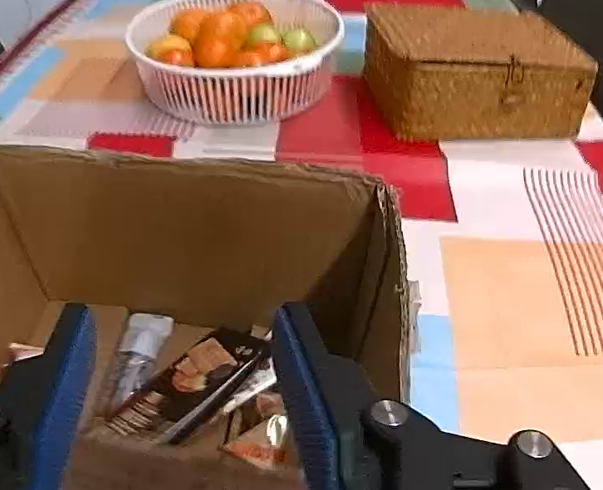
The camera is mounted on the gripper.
The distance from the camera to the spot at pixel (482, 340) minus the distance to the spot at pixel (253, 220) comes out to 0.092 m.
The distance from the camera to the spot at pixel (242, 98) minus the distance to the spot at pixel (16, 257) comes out to 0.199 m.
The distance from the camera to the spot at pixel (463, 321) minus the distance to the spot at pixel (256, 294) comes out to 0.058 m.
The depth at the spot at pixel (556, 165) is 0.507 m.
The 3D distance between the spot at pixel (463, 321) and the spot at pixel (242, 98) comes to 0.301 m.
